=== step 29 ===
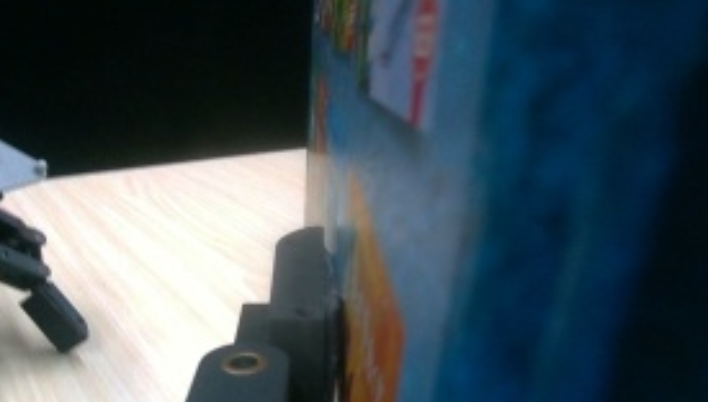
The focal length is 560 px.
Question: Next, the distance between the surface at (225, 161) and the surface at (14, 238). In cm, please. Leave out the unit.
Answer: 38.6

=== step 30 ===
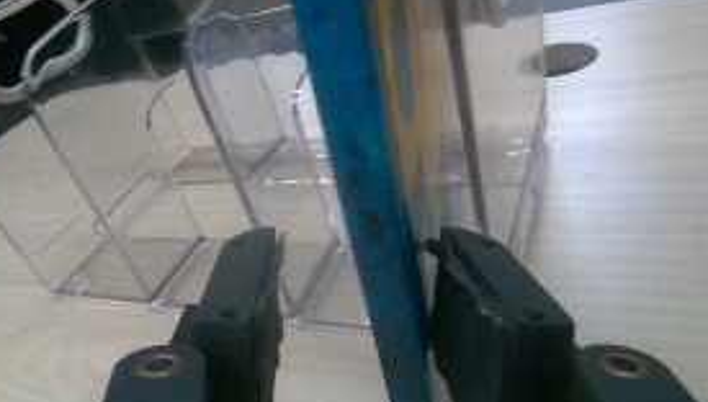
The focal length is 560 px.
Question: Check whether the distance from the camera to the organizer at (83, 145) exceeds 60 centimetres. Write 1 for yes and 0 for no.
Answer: 0

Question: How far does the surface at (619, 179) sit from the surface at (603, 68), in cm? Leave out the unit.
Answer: 10.9

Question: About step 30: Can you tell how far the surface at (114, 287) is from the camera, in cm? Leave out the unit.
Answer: 27.3

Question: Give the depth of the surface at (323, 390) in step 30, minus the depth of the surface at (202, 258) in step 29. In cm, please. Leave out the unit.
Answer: -24.4

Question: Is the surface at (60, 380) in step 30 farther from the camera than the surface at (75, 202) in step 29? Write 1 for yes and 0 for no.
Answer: 0

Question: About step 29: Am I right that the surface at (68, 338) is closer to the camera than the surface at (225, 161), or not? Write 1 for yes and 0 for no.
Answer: 1

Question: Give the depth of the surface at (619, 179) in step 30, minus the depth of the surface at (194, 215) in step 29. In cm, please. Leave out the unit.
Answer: -26.3

